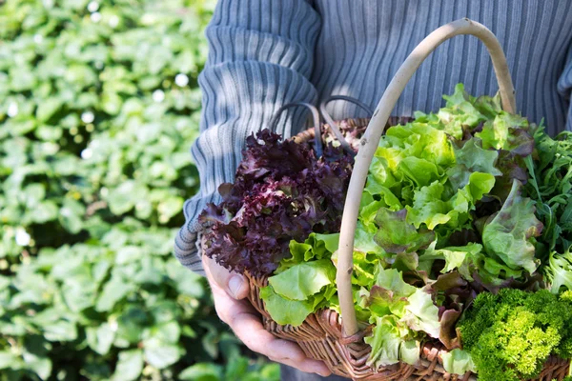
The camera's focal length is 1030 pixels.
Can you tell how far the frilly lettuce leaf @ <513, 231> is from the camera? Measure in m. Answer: 1.003 meters
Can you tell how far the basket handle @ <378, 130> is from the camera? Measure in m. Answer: 0.939 meters
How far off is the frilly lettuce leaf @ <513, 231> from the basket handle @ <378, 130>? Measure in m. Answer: 0.178 meters
